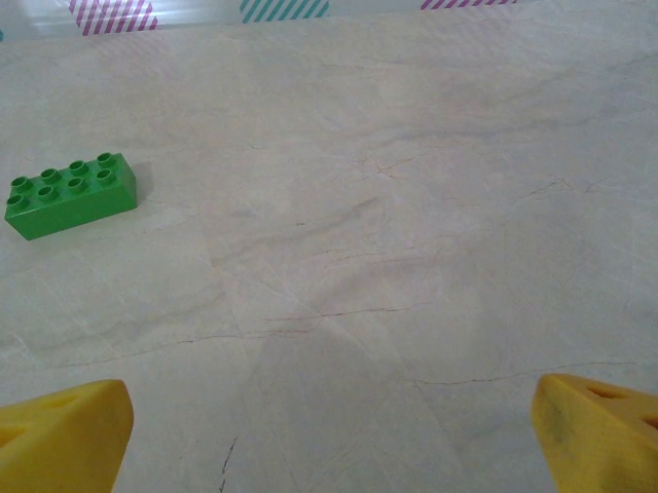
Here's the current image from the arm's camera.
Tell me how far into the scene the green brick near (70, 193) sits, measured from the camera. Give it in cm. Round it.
Roughly 23 cm.

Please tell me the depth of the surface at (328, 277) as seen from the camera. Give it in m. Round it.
The surface at (328, 277) sits about 0.20 m away.

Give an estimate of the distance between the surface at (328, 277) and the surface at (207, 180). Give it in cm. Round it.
roughly 11 cm

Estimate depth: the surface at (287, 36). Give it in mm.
It's 370 mm away.

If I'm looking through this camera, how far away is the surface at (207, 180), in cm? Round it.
It's 25 cm away.

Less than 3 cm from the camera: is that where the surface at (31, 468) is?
Nope.

